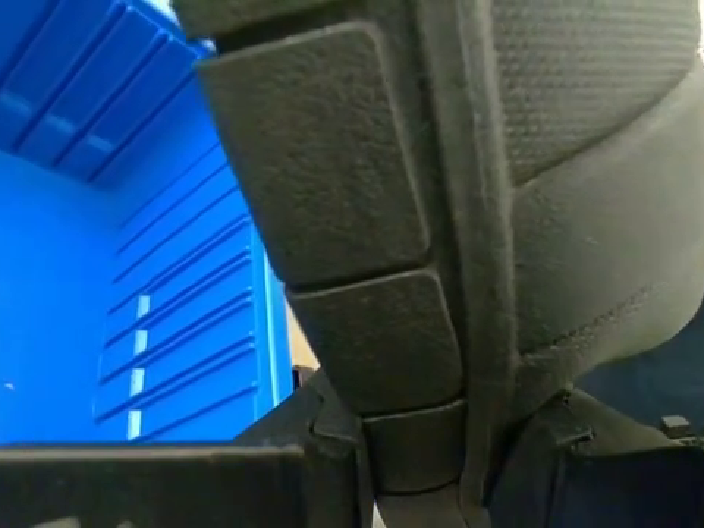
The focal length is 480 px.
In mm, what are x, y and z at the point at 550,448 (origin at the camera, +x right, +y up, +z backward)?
(26, -24, -59)

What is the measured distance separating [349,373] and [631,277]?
0.143 feet

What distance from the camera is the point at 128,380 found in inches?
14.80

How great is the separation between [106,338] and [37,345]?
4.9cm

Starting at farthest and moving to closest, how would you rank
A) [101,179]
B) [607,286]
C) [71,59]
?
1. [101,179]
2. [71,59]
3. [607,286]

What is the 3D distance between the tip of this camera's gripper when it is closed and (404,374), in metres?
0.042

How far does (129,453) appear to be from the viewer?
0.118 feet

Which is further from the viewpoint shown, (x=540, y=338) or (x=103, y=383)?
(x=103, y=383)

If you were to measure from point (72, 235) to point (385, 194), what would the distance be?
444 mm

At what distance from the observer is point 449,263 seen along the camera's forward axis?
0.199ft

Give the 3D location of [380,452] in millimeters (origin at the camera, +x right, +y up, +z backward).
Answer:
(5, -30, -76)

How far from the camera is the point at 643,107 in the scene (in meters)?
0.059

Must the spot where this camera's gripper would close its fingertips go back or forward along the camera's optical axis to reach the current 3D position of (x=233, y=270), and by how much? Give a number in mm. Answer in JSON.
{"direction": "forward", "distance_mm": 222}

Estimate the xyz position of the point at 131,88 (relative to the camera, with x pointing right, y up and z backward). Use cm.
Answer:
(-17.3, 13.9, -38.9)

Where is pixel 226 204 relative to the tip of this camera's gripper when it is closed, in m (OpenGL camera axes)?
(-0.111, 0.064, -0.254)

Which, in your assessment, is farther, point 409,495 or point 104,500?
point 409,495

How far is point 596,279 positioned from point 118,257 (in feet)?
1.478

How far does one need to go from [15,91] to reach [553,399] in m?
0.445

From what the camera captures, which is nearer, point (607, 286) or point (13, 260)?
point (607, 286)

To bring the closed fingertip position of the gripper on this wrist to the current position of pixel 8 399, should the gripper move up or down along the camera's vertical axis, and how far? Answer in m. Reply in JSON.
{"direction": "down", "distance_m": 0.075}

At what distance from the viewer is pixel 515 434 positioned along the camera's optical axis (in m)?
0.071

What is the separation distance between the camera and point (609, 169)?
59 millimetres

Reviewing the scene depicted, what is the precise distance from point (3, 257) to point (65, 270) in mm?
42

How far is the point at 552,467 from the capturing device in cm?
5.9

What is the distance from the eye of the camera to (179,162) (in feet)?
1.379

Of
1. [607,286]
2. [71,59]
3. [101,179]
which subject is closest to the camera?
[607,286]

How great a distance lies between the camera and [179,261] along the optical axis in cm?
37.5
